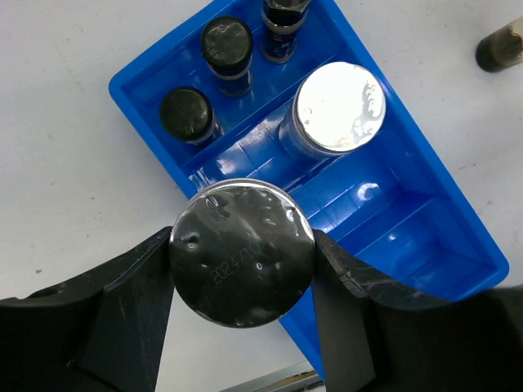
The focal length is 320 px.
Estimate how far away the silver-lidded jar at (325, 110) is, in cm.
20.5
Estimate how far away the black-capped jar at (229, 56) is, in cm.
24.2
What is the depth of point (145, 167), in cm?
35.6
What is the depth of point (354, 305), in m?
0.08
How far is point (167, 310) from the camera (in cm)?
13.0
